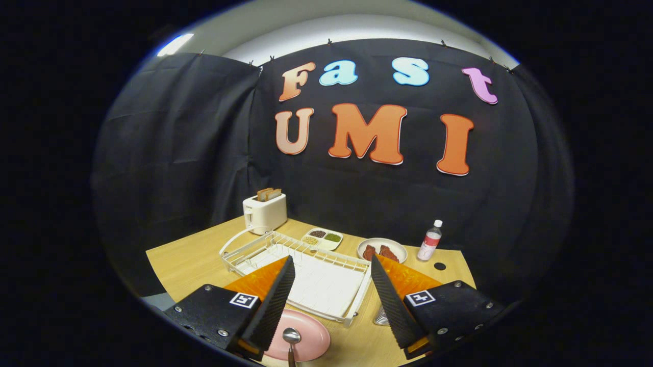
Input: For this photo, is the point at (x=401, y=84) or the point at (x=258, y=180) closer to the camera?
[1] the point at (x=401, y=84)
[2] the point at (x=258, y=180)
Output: [1] the point at (x=401, y=84)
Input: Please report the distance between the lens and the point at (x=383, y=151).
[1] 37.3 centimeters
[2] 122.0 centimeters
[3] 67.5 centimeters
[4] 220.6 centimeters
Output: [3] 67.5 centimeters
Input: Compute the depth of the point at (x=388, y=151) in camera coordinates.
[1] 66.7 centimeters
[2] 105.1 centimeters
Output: [1] 66.7 centimeters
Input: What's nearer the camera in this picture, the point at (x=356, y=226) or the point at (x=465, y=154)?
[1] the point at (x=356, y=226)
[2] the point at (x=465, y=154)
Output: [2] the point at (x=465, y=154)
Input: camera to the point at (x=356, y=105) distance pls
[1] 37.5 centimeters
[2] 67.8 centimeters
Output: [2] 67.8 centimeters
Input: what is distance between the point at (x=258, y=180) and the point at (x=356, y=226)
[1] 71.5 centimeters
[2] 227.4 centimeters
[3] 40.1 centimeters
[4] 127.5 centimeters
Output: [1] 71.5 centimeters
